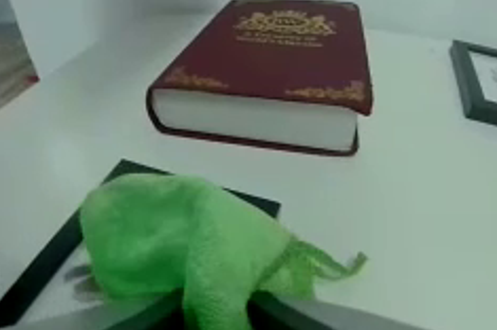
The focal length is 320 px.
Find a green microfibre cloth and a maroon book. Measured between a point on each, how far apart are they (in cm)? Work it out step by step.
Green microfibre cloth: pixel (159, 233), depth ~ 12.1 cm
Maroon book: pixel (275, 70), depth ~ 22.7 cm
Difference in the image plane ~ 10.8 cm
Depth difference = 22.7 - 12.1 = 10.6 cm
Total distance = sqrt(difference in the image plane**2 + depth difference**2) = sqrt(10.8**2 + 10.6**2) = 15.1 cm
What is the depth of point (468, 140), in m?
0.216
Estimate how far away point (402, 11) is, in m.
0.365
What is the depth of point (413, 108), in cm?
25.3
